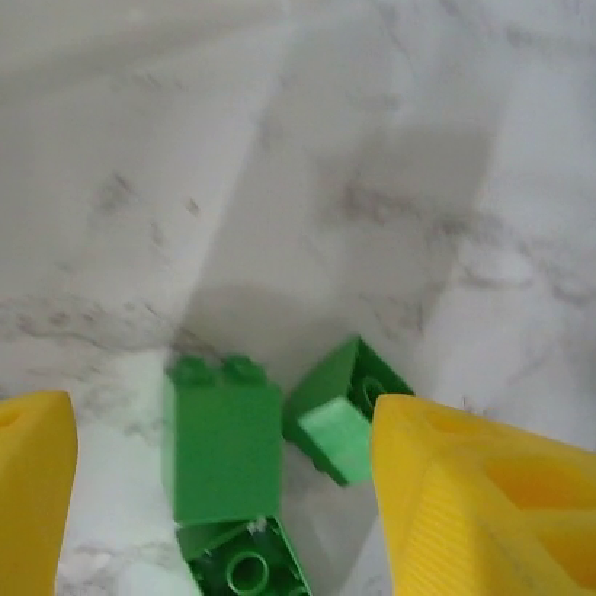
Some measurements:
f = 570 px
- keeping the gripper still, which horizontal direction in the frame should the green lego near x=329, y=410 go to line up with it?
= left
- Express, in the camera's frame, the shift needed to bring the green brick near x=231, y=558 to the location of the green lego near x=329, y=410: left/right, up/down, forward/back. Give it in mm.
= right: 30, then up: 45, then forward: 2
